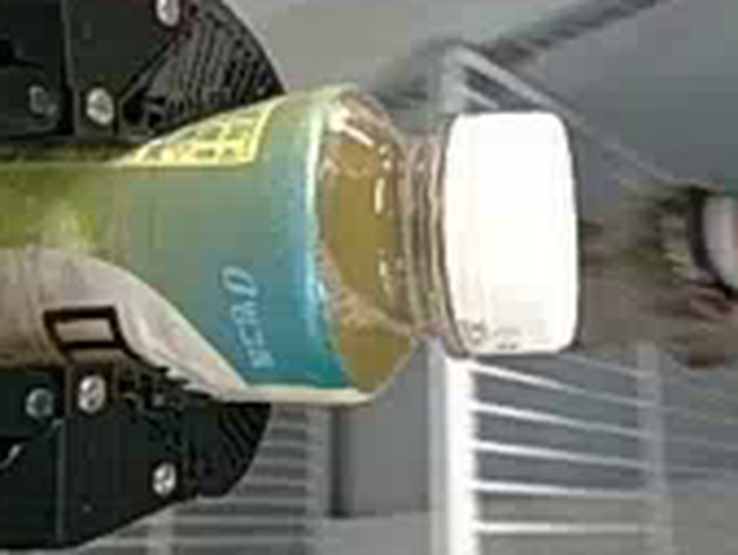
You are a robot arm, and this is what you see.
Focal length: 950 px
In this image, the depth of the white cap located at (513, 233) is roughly 14 centimetres.
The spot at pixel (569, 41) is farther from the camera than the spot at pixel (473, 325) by 31 centimetres.
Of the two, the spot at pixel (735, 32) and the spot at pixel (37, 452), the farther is the spot at pixel (735, 32).
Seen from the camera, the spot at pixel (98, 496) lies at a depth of 15 centimetres.
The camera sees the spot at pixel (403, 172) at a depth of 15 centimetres.
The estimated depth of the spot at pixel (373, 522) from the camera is 87 centimetres.
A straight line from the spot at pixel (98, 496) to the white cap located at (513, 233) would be 7 centimetres long.
